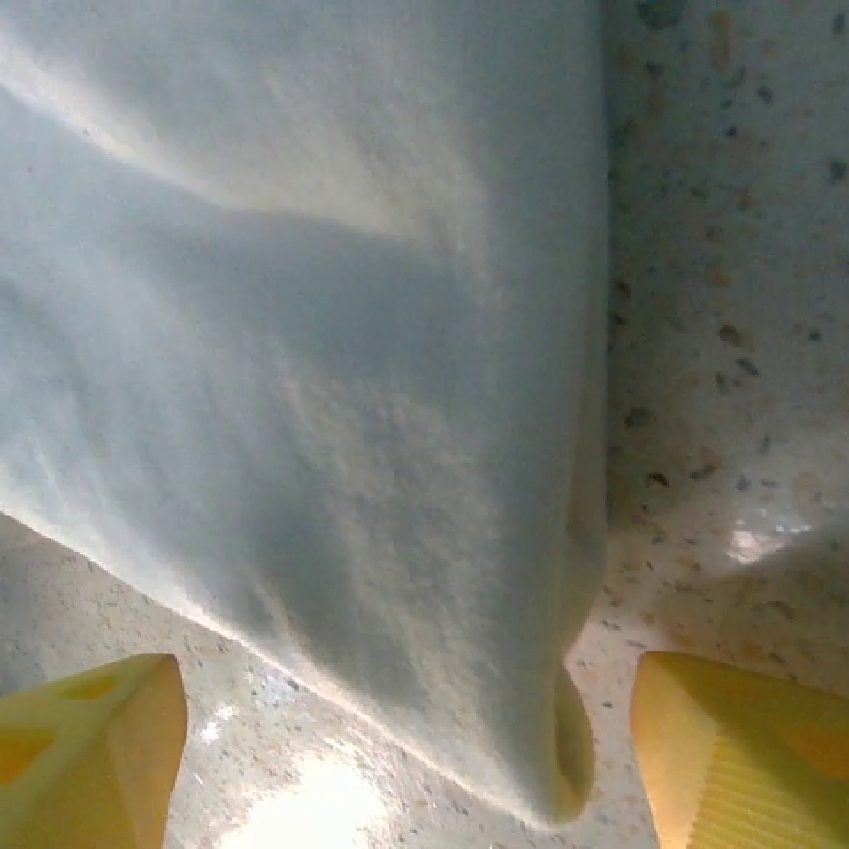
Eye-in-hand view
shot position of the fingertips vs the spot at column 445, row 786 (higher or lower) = higher
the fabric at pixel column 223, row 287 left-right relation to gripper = left
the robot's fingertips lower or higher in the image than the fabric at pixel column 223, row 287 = lower
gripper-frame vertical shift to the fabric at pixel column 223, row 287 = 0.049 meters up
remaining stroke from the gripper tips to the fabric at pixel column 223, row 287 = 0.022 meters
